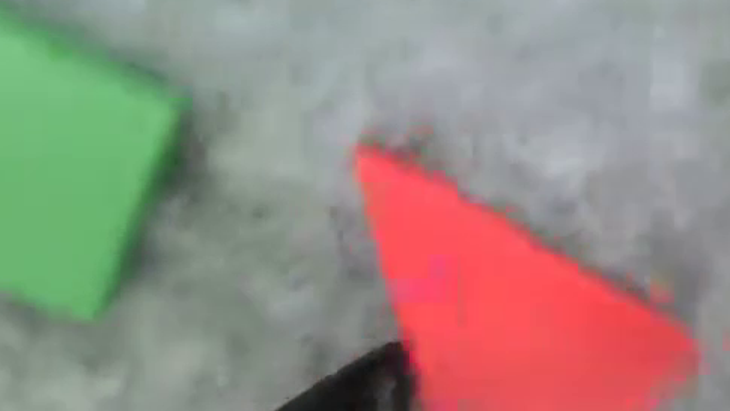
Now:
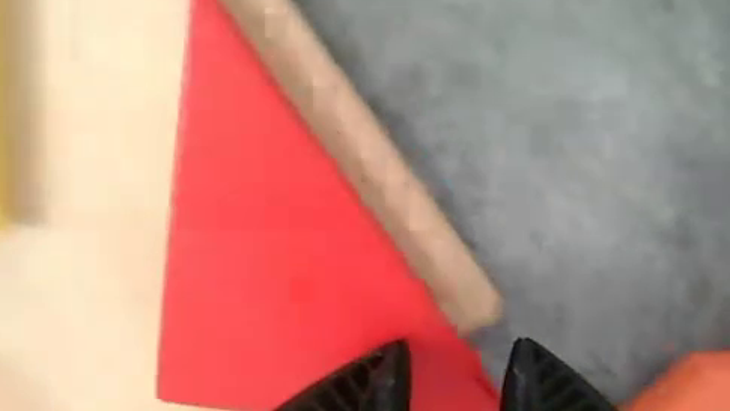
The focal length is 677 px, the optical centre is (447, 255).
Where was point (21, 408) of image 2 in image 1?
out of view
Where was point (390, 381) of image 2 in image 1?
on the gripper
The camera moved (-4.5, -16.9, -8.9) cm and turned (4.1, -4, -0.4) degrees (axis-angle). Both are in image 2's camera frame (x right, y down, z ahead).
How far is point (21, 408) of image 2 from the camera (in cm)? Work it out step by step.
Match in image 1: out of view, so can't triangulate
Depth ≈ 13.1 cm
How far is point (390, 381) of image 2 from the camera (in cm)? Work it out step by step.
Match in image 1: it moves with the camera, so can't triangulate
Depth ≈ 11.1 cm
